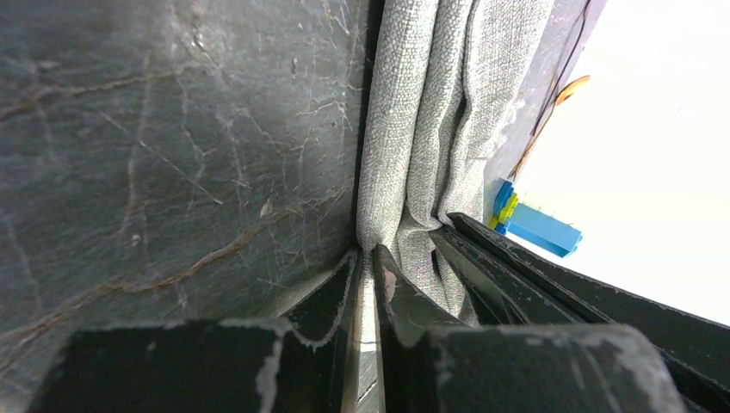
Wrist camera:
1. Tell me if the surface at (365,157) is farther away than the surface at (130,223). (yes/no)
yes
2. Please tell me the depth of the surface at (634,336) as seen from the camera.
0.034 m
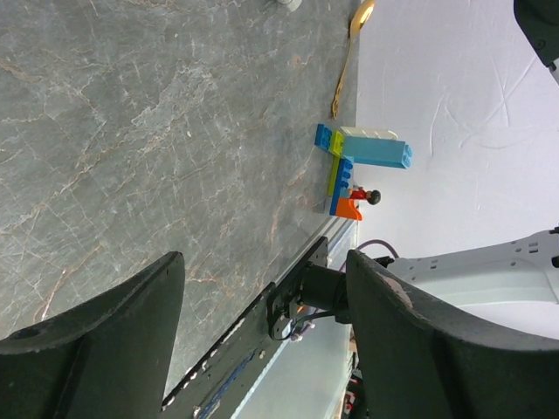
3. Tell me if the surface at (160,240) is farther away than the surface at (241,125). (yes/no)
no
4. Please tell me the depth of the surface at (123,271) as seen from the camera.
0.272 m
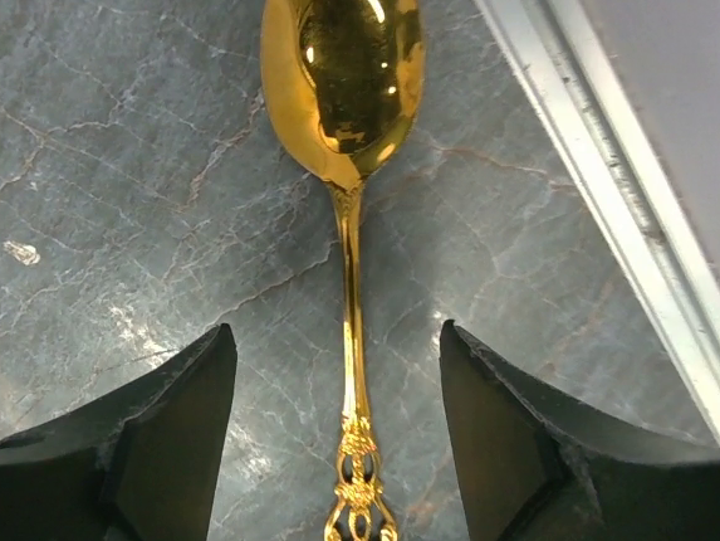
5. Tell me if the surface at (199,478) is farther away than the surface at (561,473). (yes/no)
yes
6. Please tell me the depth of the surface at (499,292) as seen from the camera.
0.175 m
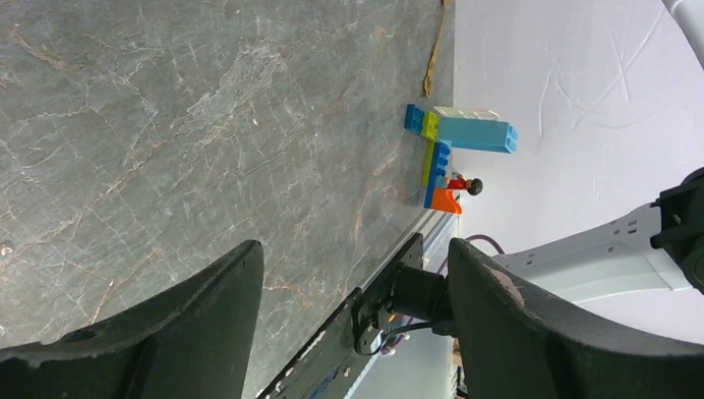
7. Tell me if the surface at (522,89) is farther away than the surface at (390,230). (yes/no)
yes
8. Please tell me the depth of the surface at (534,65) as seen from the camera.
0.671 m
